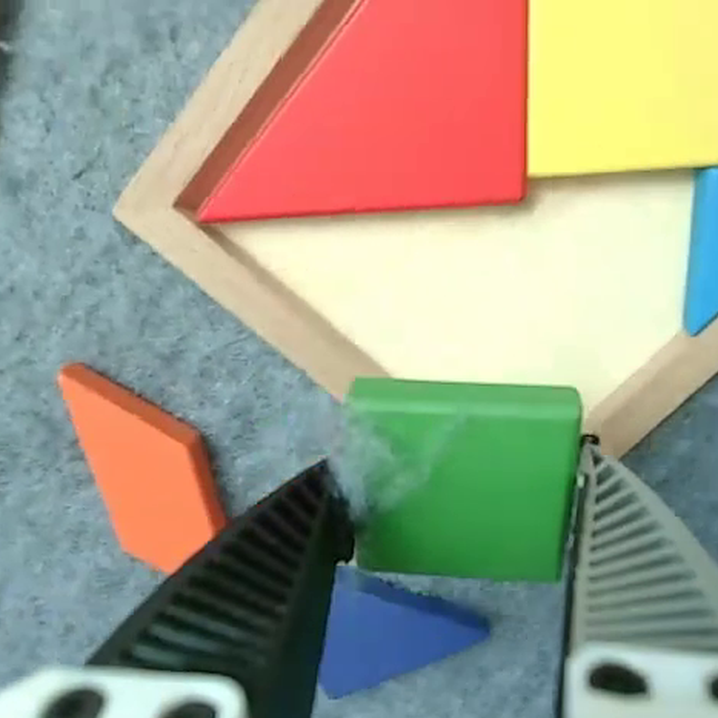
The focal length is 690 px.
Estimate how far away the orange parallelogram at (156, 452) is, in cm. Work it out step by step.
True size: about 2.8 cm
Edges: (94, 478), (201, 435)
Apparent size = sqrt((201 - 94)^2 + (478 - 435)^2) = 115 px
Depth = focal length * true size / apparent size = 690 * 2.8 / 115 = 16.8 cm
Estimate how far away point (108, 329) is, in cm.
16.4
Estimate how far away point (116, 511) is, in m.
0.170
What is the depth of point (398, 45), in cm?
13.1
